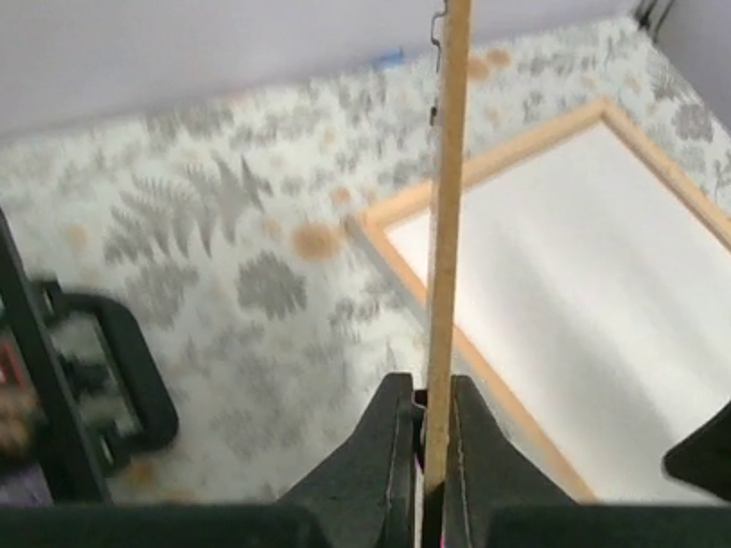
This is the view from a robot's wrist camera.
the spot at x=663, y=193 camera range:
77.9 centimeters
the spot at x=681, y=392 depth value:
65.3 centimeters
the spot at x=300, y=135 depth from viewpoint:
74.4 centimeters
